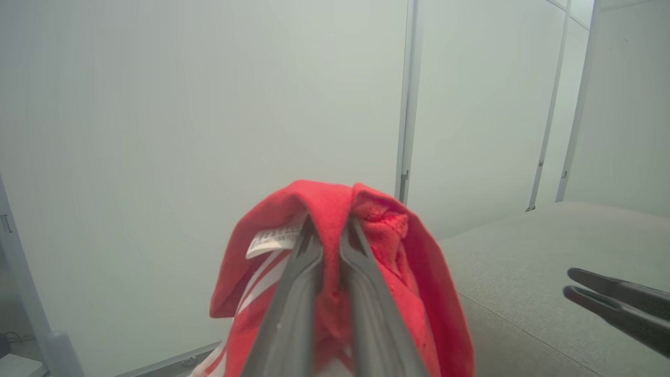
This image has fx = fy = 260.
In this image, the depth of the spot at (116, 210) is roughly 0.508 meters.
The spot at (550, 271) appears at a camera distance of 0.508 meters.
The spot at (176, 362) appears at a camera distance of 0.648 meters.
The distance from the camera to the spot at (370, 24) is 0.718 meters.
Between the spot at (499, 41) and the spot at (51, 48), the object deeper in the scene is the spot at (499, 41).
